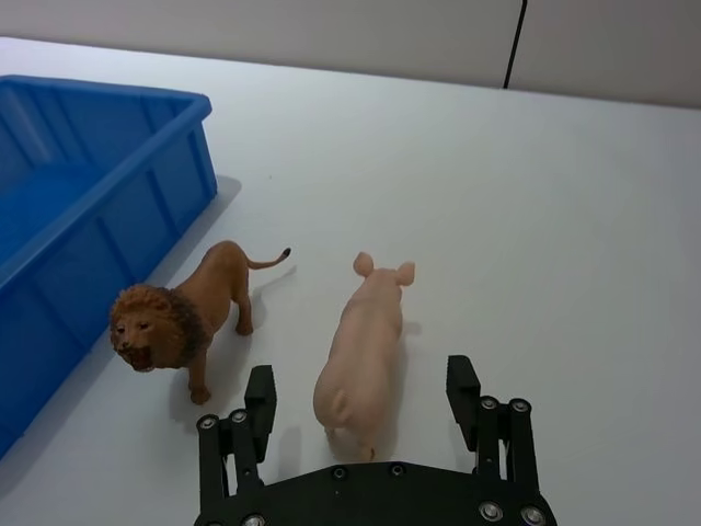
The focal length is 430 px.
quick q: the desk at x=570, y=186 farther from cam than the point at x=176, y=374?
yes
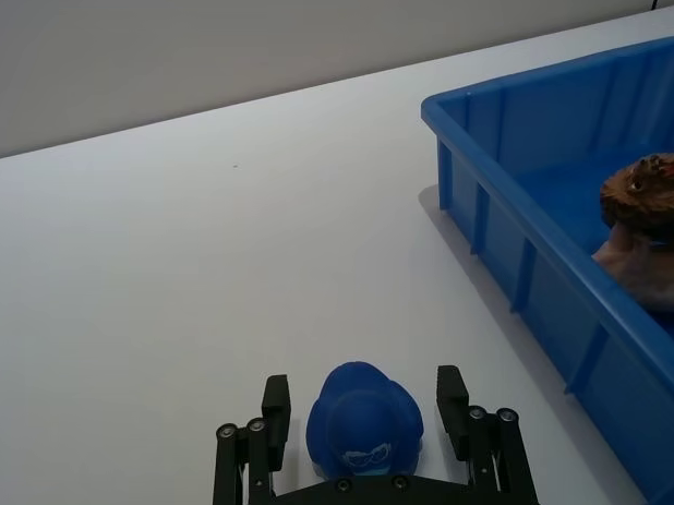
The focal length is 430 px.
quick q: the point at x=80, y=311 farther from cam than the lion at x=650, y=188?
yes
